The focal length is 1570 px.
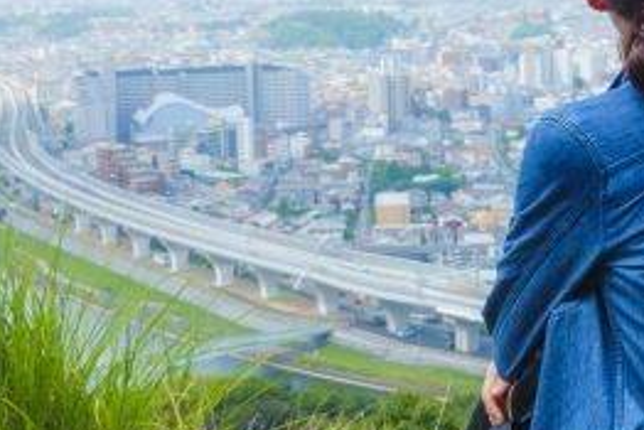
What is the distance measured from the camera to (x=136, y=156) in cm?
1575

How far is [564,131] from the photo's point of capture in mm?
1316

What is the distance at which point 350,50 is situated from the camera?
25.2 meters

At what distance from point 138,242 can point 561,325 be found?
303 inches

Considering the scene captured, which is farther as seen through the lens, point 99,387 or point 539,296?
point 99,387

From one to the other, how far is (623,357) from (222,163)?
15.6 metres

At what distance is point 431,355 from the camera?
9214mm

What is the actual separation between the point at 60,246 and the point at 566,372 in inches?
78.5

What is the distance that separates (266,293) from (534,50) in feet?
27.6

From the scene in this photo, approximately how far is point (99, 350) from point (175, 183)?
39.6ft

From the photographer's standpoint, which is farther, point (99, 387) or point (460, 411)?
point (460, 411)

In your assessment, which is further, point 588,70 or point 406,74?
point 406,74

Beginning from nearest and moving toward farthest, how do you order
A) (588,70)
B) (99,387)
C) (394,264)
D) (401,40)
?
(99,387)
(394,264)
(588,70)
(401,40)

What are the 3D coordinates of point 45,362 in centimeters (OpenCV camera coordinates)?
(-48, 26, 283)

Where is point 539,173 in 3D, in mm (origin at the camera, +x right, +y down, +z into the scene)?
(185, -35, 1336)

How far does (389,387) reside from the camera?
23.5 ft

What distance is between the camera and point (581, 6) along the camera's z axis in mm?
1496

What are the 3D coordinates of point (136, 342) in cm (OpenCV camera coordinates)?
(-35, 24, 305)

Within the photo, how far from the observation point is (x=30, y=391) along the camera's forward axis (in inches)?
112

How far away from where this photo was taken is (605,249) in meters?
1.34

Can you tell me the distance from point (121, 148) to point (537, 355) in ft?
49.1

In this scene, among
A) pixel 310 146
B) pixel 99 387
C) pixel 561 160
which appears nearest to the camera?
pixel 561 160

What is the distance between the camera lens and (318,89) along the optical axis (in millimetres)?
20653
